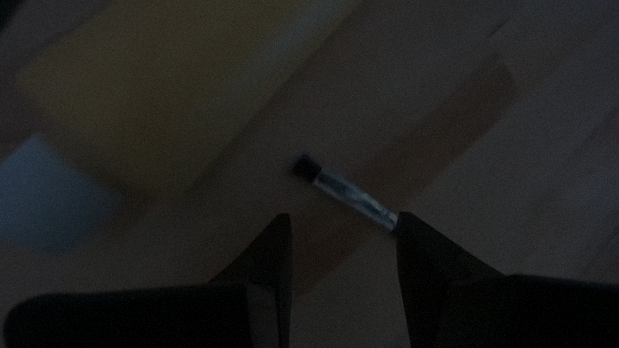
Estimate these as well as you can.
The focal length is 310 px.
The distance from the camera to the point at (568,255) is 0.171 meters.
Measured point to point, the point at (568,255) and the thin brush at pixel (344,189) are 0.137 meters apart.
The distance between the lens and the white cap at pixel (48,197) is 0.073 meters.
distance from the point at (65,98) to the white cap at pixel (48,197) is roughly 0.024 meters
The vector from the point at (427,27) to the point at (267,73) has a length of 0.101 meters.
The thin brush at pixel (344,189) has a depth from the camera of 0.135 meters.
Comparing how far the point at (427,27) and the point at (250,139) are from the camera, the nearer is the point at (250,139).
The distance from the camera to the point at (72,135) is 0.069 meters.
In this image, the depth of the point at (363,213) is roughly 0.137 meters.
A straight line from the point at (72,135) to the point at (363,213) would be 0.105 meters long.
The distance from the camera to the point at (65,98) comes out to 0.069 meters.
